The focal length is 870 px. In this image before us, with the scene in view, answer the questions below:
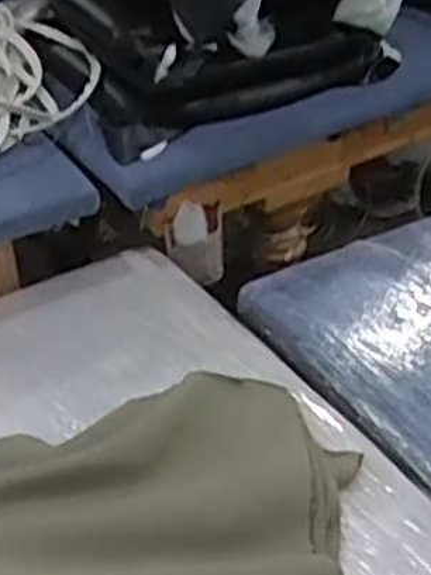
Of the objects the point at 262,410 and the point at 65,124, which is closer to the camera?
the point at 262,410

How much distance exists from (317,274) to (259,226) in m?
0.30

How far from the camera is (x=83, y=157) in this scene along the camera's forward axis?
1259 millimetres

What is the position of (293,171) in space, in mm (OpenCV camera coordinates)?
(122, -181, 1411)

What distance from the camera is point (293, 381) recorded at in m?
1.05

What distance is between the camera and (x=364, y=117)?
1.45 m

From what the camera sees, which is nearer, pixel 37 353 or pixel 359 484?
pixel 359 484

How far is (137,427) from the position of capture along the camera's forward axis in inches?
35.57

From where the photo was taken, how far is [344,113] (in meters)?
1.42

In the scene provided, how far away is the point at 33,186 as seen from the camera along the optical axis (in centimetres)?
119.9

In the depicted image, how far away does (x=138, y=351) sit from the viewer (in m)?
1.10

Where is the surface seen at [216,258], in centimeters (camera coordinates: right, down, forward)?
(0.1, -4.4, 137.4)

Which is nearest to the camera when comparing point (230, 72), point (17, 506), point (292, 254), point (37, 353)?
point (17, 506)

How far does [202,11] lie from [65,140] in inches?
10.65

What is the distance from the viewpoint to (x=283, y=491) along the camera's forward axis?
2.874 ft

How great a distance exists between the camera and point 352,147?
141.1 centimetres

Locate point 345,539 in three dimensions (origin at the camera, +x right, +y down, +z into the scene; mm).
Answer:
(129, 248, 845)

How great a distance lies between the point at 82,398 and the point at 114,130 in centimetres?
41.5

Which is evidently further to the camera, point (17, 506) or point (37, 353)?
point (37, 353)

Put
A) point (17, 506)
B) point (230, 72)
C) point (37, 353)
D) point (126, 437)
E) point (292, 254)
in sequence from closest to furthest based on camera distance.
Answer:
point (17, 506) → point (126, 437) → point (37, 353) → point (230, 72) → point (292, 254)

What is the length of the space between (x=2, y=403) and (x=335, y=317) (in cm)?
43.7

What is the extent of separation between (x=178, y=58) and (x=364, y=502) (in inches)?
25.68

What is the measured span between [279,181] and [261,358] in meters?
0.41
